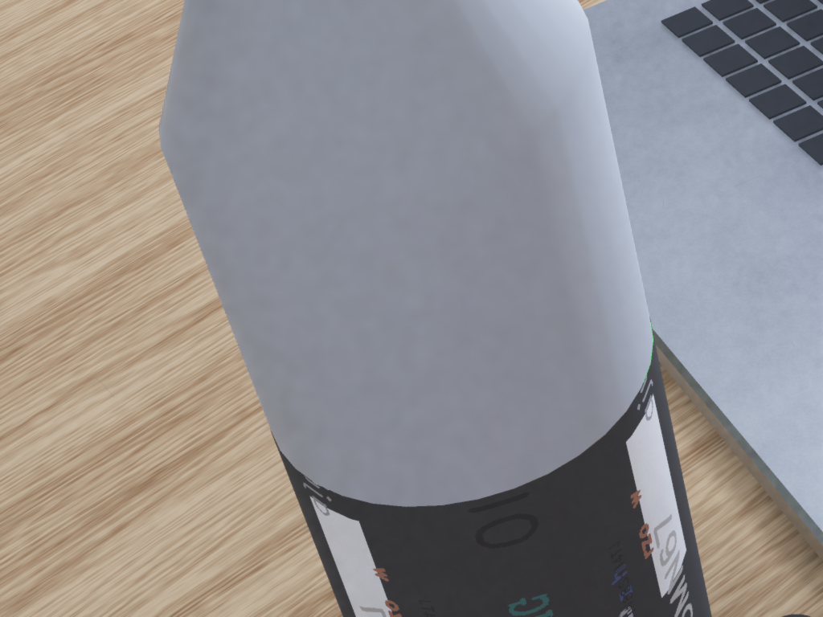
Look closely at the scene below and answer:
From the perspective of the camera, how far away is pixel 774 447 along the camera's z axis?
575 millimetres

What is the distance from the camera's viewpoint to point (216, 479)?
2.111 ft

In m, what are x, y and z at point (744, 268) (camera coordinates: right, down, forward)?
(0.115, -0.014, 0.644)

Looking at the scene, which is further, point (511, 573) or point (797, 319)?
point (797, 319)

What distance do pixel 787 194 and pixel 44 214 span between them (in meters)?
0.321

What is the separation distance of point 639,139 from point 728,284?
0.100 meters

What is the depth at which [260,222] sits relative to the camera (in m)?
0.345

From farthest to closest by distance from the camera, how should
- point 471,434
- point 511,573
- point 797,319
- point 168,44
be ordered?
point 168,44, point 797,319, point 511,573, point 471,434

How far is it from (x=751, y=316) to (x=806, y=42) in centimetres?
16.7

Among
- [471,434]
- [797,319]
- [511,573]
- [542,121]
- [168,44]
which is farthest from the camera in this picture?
[168,44]

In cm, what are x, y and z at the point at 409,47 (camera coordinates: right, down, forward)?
(0.0, -4.6, 33.1)

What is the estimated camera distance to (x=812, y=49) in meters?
0.738

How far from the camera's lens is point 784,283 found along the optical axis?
63.3 cm

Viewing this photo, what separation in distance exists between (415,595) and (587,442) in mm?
53

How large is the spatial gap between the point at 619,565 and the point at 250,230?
0.119 meters

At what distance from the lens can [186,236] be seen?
76.3cm

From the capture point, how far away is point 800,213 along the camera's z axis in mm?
661

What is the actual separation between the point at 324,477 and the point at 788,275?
0.944 feet

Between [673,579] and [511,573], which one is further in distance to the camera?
[673,579]

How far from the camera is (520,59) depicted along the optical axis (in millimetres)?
341

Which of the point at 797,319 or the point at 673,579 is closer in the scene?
the point at 673,579

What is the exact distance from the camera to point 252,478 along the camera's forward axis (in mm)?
639

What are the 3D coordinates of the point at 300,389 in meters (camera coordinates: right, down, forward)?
(-0.022, 0.016, 0.375)
